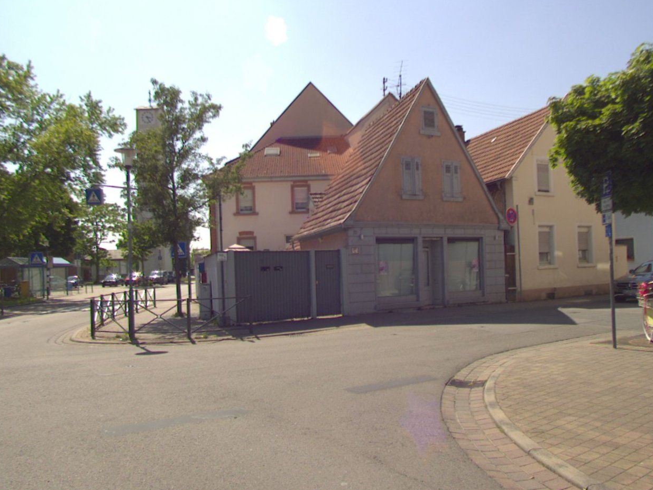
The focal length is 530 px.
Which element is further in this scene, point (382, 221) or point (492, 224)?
point (492, 224)

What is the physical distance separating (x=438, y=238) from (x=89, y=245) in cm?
7185

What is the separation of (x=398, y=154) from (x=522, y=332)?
7.48m

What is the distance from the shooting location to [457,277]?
61.8ft

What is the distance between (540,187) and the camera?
68.1 feet

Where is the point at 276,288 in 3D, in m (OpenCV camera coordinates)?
(-1.41, 1.21, 14.95)

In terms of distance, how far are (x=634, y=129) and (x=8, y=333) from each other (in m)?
16.8

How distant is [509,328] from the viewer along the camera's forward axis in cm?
1233

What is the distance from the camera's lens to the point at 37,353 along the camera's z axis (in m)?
11.2

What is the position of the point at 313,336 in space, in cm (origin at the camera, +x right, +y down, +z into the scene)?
(-31, 223, 1315)

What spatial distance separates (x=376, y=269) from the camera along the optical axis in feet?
54.8

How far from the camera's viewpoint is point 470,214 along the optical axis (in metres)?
18.8

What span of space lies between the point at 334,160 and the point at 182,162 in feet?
65.9

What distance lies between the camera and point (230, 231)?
110 ft

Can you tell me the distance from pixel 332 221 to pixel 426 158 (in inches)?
149

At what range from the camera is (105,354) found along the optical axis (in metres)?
10.1

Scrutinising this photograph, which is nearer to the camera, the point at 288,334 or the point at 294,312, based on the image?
the point at 288,334

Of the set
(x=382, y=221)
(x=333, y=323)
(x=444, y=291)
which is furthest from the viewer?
(x=444, y=291)

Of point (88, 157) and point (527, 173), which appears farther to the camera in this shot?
point (88, 157)

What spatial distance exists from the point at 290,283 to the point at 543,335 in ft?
22.7

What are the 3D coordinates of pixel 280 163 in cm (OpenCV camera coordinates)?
(-314, -535, 3601)

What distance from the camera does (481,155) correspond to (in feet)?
80.3

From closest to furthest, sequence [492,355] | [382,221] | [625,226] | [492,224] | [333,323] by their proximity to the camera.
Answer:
[492,355], [333,323], [382,221], [492,224], [625,226]
